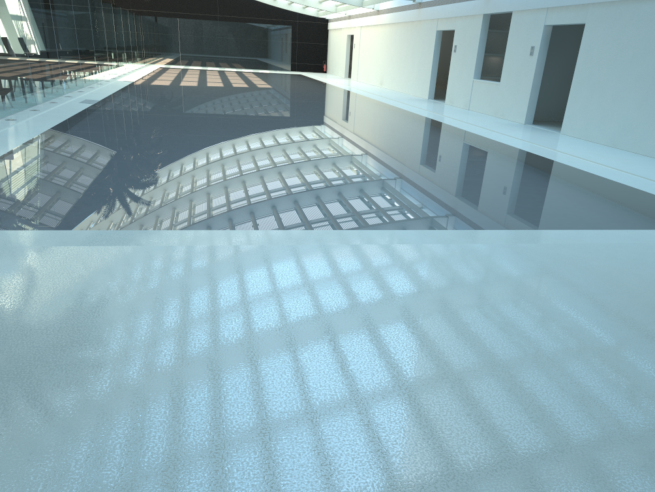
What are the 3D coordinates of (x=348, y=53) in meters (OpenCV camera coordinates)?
(1.25, -11.10, 36.12)

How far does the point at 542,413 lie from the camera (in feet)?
8.45

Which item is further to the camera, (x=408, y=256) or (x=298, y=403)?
(x=408, y=256)

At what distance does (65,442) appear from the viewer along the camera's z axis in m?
2.20

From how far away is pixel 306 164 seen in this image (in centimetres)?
869

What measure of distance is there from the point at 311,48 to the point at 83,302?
4018cm

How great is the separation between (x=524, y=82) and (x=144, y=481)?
15.8 meters

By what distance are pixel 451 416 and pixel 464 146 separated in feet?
31.5

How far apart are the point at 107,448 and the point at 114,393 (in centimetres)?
41

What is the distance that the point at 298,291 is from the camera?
3.86m

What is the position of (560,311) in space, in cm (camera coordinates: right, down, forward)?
(156, 43, 378)

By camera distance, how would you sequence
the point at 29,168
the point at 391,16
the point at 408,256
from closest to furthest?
the point at 408,256 < the point at 29,168 < the point at 391,16

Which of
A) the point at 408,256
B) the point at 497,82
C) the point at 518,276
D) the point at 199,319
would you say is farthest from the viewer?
the point at 497,82

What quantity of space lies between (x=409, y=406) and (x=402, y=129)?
1143 cm

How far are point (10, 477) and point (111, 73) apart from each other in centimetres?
2512

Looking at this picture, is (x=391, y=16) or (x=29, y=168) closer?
(x=29, y=168)

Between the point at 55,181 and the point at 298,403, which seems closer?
the point at 298,403

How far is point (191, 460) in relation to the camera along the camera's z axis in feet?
6.97

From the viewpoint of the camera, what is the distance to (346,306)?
367cm

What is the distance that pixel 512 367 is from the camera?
3.00 m

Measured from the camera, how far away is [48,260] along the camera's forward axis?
4.18 meters

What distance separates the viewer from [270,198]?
257 inches

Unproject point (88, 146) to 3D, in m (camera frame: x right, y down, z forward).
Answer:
(-3.64, -1.47, 9.08)
